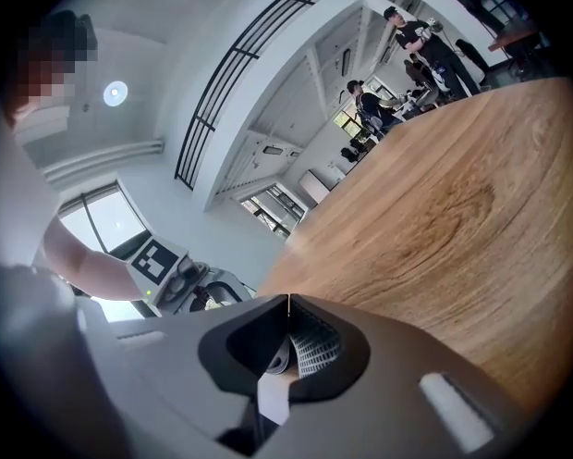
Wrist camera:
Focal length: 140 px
1. Compute the depth of point [374, 297] in camera coordinates. Report lengths in m. Digits only.
0.13
2. Tell me the distance between the camera and point [172, 140]. Report lengths in m. Digits only.
2.18
3. Is the separation between point [359, 186] and the camera under 0.19 m? Write 1 for yes and 0 for no.
0
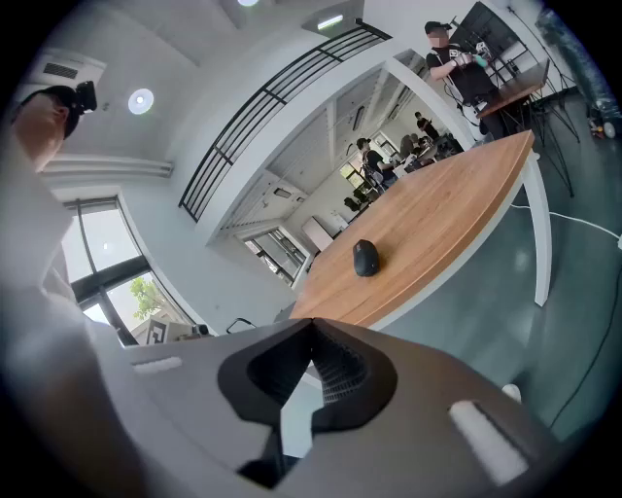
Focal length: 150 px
4. Compute the depth of point [248, 254] in camera coordinates. Report lengths in m. Digits only.
3.29
5. Tell me the distance between the camera and point [205, 191]. Report lengths in m. Digits only.
2.44
6. Is the separation between point [260, 123] and the camera under 4 m? Write 1 for yes and 0 for no.
1
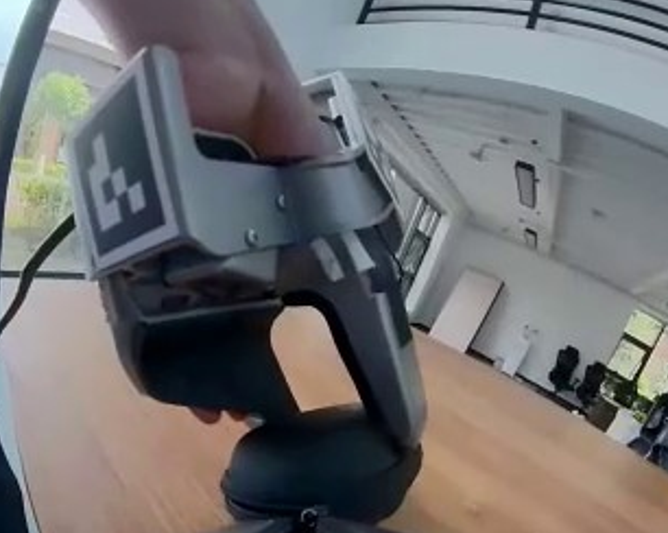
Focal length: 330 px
7. Compute the depth of point [426, 261] in camera coordinates. Report lengths in m. Digits only.
5.25
8. Tell me the distance between the camera and point [73, 442]. Report lengths in m. Digits only.
0.16
9. Is the separation between point [140, 92] and the camera under 0.12 m? Write 1 for yes and 0 for no.
1
